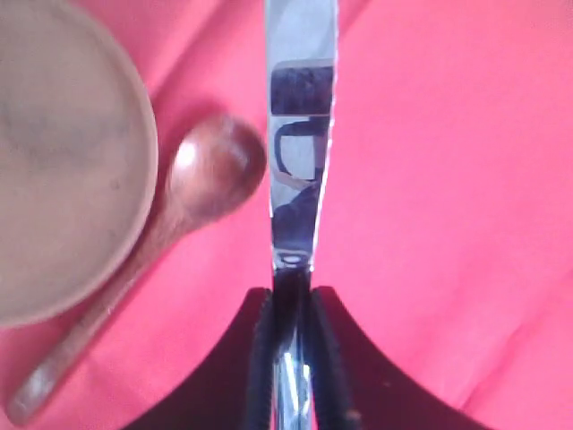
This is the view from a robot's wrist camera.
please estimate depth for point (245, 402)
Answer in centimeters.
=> 6.7 cm
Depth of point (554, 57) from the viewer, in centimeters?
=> 21.9 cm
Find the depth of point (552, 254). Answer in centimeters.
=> 22.1 cm
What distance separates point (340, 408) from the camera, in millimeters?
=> 66 mm
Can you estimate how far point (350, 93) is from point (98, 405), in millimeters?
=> 197 mm
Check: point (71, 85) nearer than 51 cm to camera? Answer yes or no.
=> Yes
